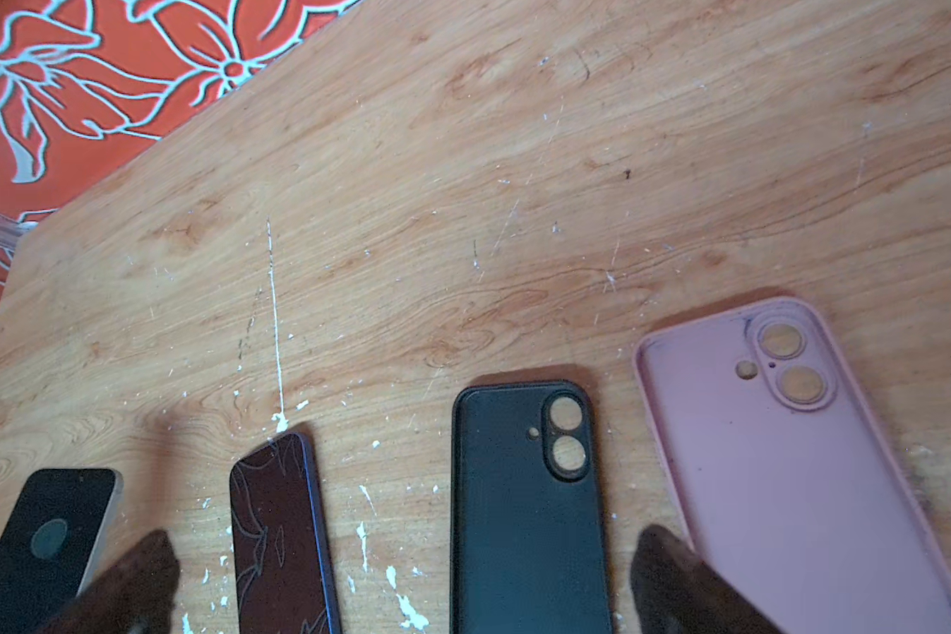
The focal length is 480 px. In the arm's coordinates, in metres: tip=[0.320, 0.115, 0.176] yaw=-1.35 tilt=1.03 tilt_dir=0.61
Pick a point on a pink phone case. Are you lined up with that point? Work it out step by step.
Pink phone case: at (805, 521)
Spot straight below the gripper: (589, 536)
Error right in the image ≈ 0.080 m
Error up in the image ≈ 0.005 m
Image right, in the arm's axes = (cos(yaw), sin(yaw)) = (cos(-1.35), sin(-1.35)) = (0.219, -0.976)
Image up, in the arm's axes = (-sin(yaw), cos(yaw)) = (0.976, 0.219)
Move = error right × image right + error up × image up = 0.080 × (0.219, -0.976) + 0.005 × (0.976, 0.219) = (0.022, -0.077) m
New position = tip + move = (0.320, 0.115) + (0.022, -0.077) = (0.342, 0.038) m
Length of the move = √(0.022² + (-0.077)²) = 0.080 m
Lined up (within 0.02 m)? 0.080 ≥ 0.02, so no
